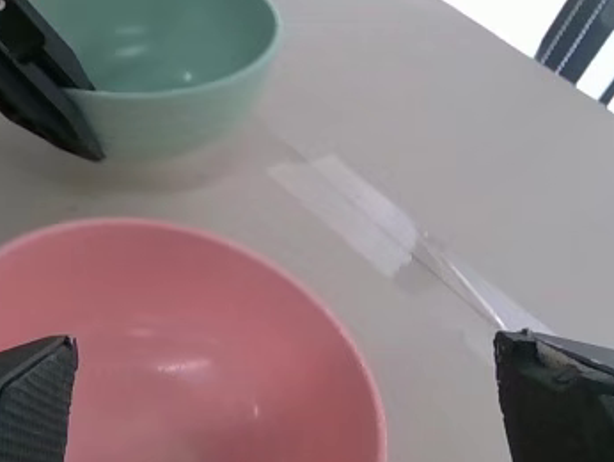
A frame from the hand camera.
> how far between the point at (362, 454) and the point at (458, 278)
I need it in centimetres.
around 19.4 centimetres
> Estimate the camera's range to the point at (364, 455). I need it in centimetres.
around 20.5 centimetres
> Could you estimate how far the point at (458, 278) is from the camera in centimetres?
around 38.6 centimetres
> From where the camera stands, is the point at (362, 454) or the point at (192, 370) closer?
the point at (362, 454)
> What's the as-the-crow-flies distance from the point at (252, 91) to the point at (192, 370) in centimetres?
around 13.3 centimetres
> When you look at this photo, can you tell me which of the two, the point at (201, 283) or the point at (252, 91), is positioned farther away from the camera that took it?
the point at (252, 91)
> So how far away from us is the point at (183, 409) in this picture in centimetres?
around 24.3 centimetres
